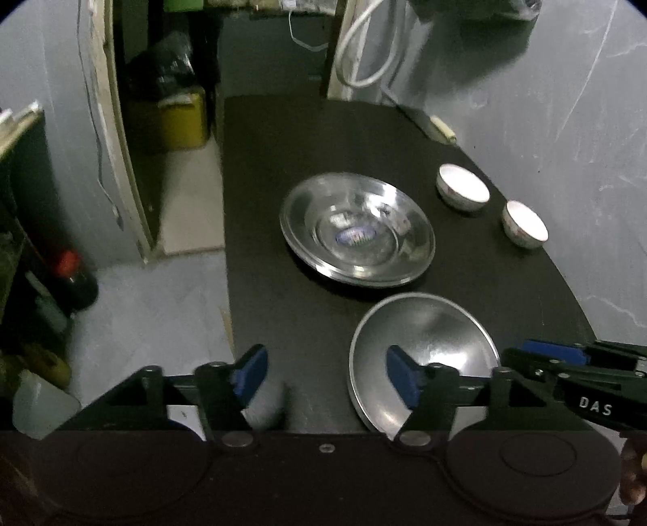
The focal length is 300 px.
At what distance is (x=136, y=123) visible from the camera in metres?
1.328

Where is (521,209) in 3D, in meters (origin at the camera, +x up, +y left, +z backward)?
(0.111, -0.315, -0.407)

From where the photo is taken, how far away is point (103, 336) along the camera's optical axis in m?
0.904

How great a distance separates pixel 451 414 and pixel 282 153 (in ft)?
1.406

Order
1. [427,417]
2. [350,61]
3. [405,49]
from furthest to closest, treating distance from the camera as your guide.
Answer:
[350,61]
[405,49]
[427,417]

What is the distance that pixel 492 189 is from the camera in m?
0.493

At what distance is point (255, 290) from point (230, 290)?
0.077ft

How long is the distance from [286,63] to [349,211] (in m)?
1.053

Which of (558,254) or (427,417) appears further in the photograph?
(558,254)

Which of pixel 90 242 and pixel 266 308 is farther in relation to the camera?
pixel 90 242

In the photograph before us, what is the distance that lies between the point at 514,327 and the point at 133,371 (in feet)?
3.577

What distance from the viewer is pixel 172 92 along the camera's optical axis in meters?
1.282

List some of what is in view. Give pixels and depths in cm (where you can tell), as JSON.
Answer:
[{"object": "yellow container", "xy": [182, 121], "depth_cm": 145.2}, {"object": "red cap", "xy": [67, 261]}, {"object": "grey wall", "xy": [566, 121]}, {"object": "small cream-coloured roll", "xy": [444, 130], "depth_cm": 58.7}, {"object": "black tabletop", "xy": [307, 170]}]

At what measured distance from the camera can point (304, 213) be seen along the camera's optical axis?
318 millimetres

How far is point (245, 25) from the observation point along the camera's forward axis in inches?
32.23

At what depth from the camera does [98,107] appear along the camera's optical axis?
1.922ft

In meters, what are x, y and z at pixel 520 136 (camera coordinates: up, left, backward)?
(0.257, -0.351, -0.421)

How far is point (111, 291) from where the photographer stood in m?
1.020
